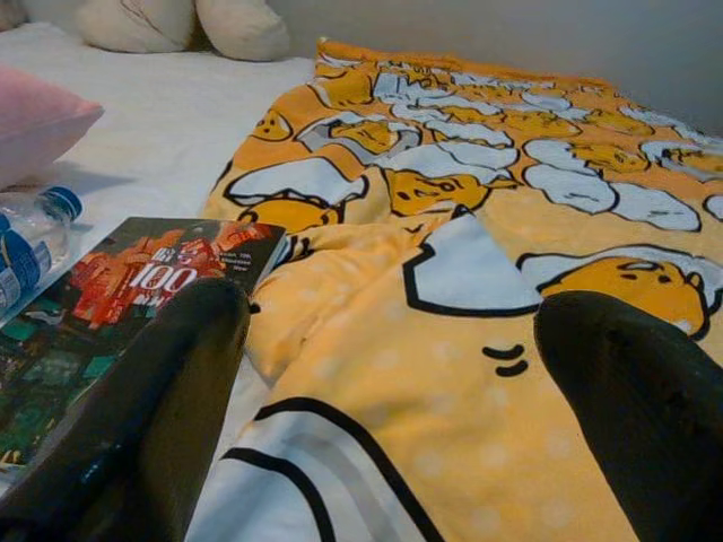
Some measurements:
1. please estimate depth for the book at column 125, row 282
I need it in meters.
0.306 m
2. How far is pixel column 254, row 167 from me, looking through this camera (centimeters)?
49.0 cm
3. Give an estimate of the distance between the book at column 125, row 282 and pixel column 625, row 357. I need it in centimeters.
30.8 cm
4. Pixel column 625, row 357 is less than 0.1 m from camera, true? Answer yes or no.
yes
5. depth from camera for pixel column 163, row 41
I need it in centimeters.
103.8 cm
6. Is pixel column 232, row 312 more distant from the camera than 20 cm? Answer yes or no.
no
